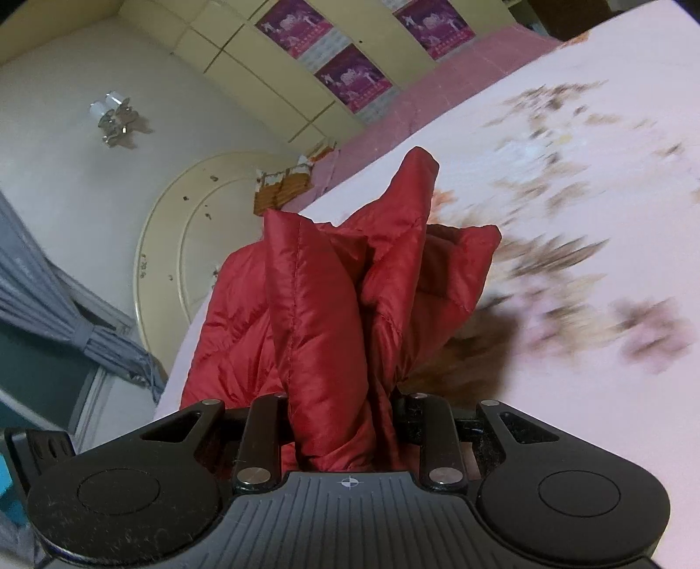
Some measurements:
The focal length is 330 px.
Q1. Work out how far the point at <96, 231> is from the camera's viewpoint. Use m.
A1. In this image, the depth of the point at <96, 231> is roughly 1.075 metres.

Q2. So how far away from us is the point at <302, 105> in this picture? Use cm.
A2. The camera sees the point at <302, 105> at a depth of 206.9 centimetres.

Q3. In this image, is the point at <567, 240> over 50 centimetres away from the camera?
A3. no

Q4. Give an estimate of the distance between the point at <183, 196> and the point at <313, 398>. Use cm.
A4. The vector from the point at <183, 196> to the point at <313, 398> has a length of 165.5 centimetres.

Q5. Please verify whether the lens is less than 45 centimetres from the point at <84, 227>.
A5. no

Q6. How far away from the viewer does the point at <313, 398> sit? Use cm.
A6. Relative to the camera, the point at <313, 398> sits at a depth of 9.6 centimetres.

